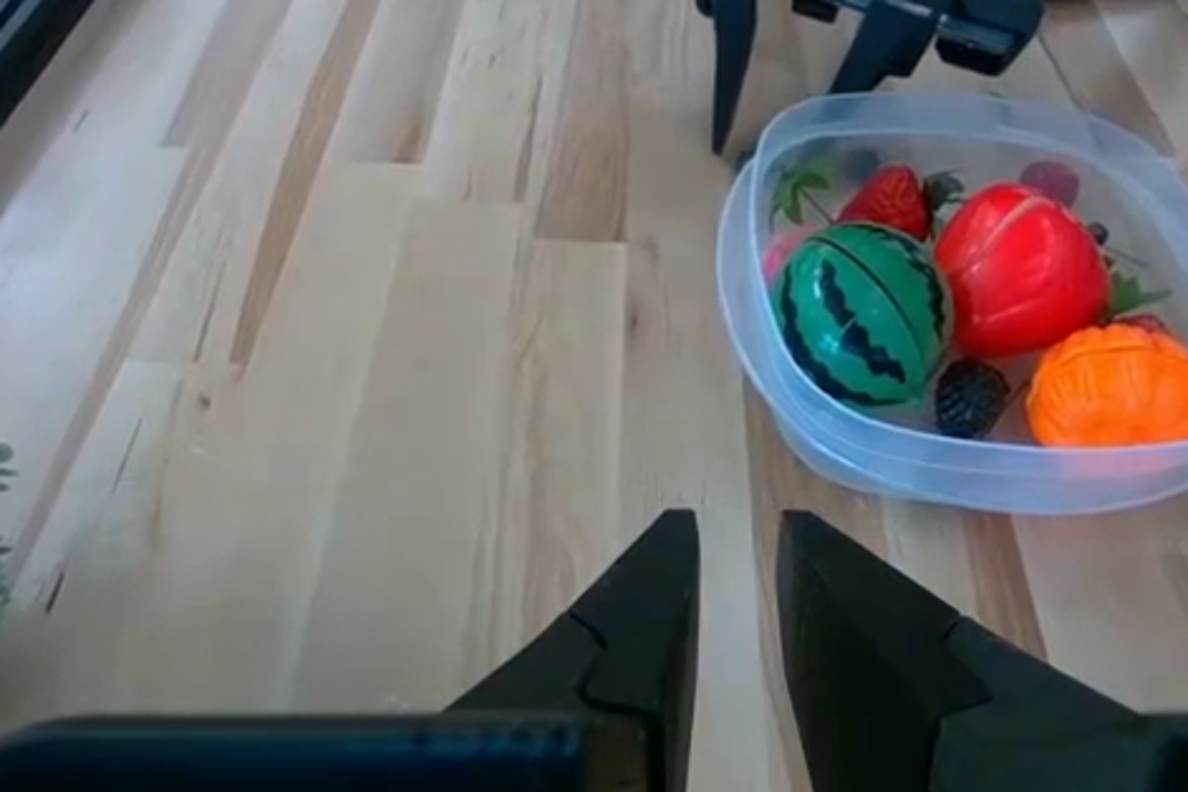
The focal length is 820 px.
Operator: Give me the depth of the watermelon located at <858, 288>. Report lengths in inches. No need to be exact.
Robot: 9 inches
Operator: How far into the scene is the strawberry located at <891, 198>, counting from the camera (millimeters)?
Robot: 294 millimeters
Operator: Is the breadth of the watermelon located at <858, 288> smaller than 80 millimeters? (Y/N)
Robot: Y
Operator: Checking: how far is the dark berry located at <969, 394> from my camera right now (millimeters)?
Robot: 266 millimeters
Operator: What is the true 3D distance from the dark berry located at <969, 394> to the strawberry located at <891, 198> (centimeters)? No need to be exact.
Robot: 8 centimeters
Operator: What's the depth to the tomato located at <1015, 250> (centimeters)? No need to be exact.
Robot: 26 centimeters
